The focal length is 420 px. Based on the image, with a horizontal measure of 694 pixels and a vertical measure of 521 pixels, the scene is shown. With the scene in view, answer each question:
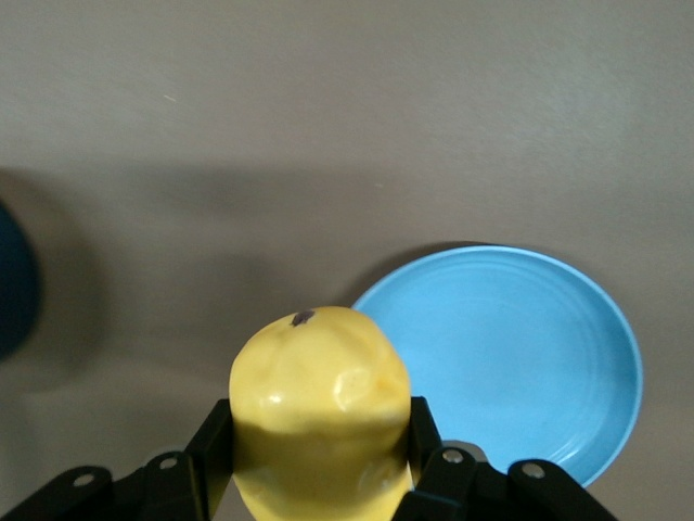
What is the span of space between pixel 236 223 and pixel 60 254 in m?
0.133

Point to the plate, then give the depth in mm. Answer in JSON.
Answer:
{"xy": [521, 347], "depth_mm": 273}

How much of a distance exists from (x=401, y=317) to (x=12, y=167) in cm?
27.9

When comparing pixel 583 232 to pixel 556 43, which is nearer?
pixel 556 43

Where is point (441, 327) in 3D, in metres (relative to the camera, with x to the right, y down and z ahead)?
(0.060, 0.042, 0.273)

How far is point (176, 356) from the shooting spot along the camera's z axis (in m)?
0.306

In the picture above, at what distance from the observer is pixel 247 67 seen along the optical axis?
0.251 meters

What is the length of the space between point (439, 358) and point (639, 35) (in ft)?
0.720

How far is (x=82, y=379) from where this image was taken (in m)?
0.318

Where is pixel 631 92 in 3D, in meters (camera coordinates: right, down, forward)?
(0.161, -0.097, 0.237)

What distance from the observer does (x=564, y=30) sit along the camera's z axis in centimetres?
23.2

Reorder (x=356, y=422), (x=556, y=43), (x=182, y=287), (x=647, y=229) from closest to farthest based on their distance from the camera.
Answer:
1. (x=356, y=422)
2. (x=556, y=43)
3. (x=647, y=229)
4. (x=182, y=287)

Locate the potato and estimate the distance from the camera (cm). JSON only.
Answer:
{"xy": [321, 403], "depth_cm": 12.6}

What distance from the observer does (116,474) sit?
0.339 m

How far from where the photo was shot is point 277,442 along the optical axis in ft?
0.420

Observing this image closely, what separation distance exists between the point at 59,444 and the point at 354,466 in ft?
1.073

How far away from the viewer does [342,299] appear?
0.282 metres

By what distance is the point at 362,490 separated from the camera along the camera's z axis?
13.1 centimetres
